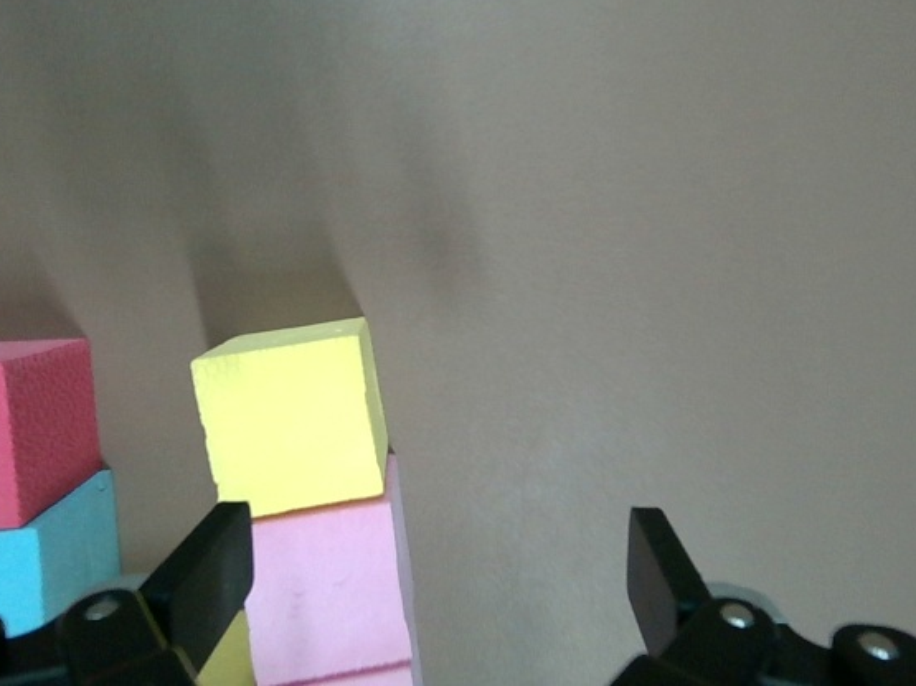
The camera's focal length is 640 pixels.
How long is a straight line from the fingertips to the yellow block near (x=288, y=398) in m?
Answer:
0.085
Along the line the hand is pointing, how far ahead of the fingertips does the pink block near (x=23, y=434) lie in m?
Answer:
0.064
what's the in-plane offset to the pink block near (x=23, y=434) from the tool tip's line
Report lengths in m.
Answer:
left 0.154, then up 0.007
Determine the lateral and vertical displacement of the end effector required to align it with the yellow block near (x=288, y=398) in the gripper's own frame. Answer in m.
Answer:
left 0.057, then up 0.022
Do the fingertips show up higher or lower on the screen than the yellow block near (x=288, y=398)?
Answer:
lower
